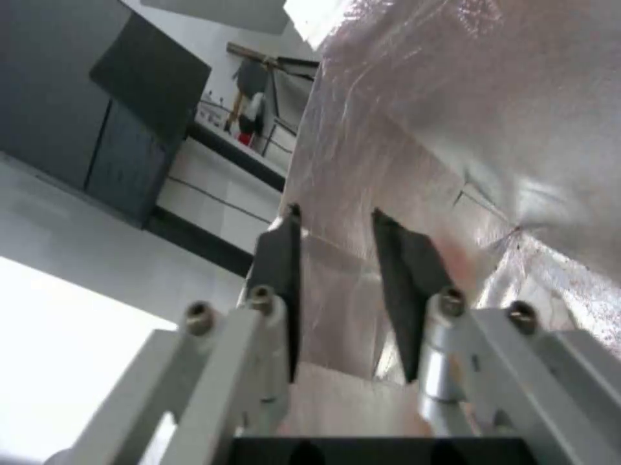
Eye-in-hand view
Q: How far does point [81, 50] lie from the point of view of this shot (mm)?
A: 863 millimeters.
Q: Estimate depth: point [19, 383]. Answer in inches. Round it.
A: 30 inches.
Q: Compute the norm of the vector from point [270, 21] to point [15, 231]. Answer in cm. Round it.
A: 135 centimeters.
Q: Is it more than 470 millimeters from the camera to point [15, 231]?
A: Yes.
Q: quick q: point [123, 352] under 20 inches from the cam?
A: No.
